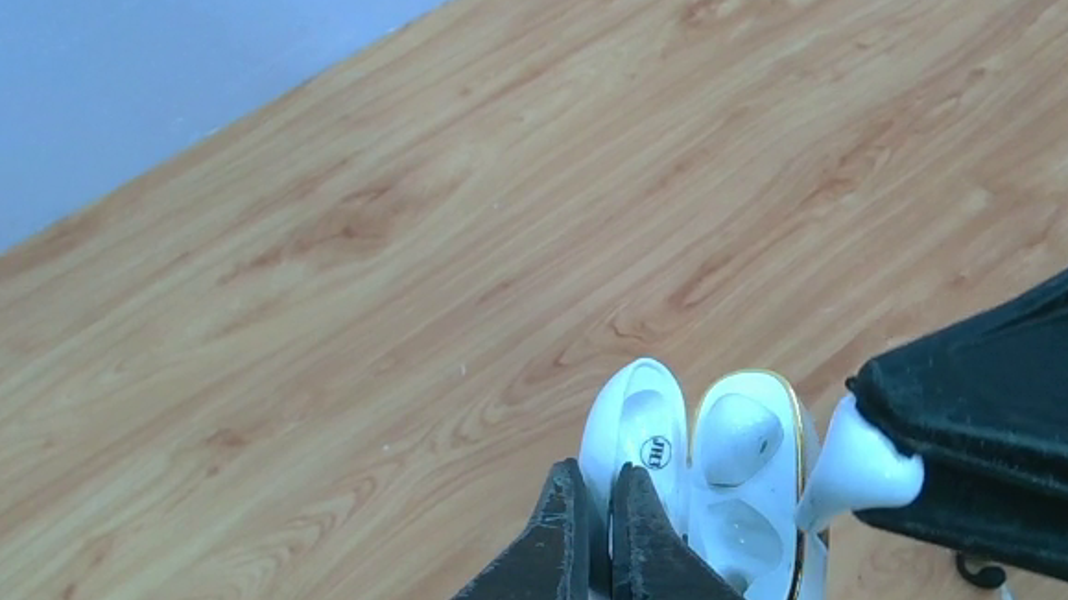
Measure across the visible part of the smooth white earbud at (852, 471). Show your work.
True size ≈ 1.4 cm
Endpoints: (818, 458), (916, 496)
Apparent size = √((916 - 818)² + (496 - 458)²) = 105 px
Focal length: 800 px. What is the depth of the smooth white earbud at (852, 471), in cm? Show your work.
Depth = focal length × true size / apparent size = 800 × 1.4 / 105 = 10.7 cm
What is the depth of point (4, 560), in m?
0.446
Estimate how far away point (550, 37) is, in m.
0.611
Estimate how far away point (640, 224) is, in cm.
52.2
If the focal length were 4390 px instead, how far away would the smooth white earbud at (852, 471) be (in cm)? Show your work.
Depth = focal length × true size / apparent size = 4390 × 1.4 / 105 = 58.5 cm
